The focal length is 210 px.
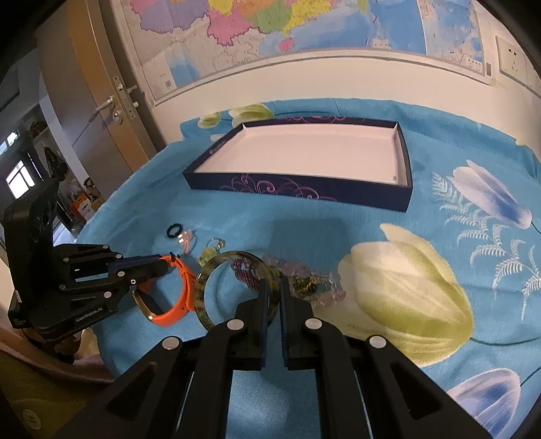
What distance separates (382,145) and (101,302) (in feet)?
1.26

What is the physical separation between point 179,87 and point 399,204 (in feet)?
2.08

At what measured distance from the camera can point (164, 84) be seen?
0.46m

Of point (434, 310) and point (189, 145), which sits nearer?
point (434, 310)

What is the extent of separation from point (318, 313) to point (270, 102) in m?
0.45

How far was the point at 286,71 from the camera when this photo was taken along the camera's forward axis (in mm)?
340

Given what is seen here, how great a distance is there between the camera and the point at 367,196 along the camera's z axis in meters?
0.18

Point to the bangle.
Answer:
(216, 280)

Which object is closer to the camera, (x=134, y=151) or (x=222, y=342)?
(x=222, y=342)

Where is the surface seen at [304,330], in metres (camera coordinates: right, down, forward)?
(0.012, 0.036, 0.070)

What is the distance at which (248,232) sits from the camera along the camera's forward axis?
210mm

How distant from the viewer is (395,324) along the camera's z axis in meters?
0.12

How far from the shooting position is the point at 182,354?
2.29 inches

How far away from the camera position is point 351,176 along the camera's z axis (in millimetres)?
229

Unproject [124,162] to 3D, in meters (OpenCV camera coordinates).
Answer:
(-0.569, -0.275, 0.622)

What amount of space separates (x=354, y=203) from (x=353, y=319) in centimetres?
11.8

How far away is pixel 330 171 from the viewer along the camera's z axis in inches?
9.62

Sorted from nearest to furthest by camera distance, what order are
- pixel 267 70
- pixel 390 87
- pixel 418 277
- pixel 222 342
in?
pixel 222 342 < pixel 418 277 < pixel 390 87 < pixel 267 70
